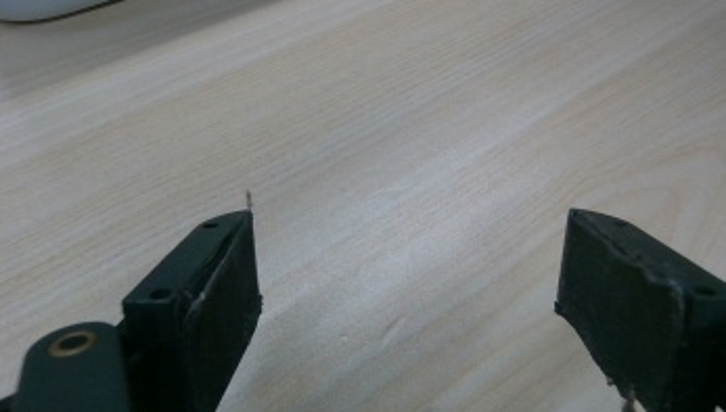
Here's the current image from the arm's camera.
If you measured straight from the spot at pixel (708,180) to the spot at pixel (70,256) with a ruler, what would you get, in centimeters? 20.5 cm
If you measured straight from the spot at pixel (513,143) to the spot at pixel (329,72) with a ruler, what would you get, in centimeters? 7.2 cm
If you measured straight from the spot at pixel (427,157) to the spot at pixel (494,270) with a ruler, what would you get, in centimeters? 4.4 cm
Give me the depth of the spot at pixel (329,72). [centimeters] 17.0 cm
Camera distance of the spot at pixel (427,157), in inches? 6.0 in
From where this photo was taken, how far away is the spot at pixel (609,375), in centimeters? 8.1 cm
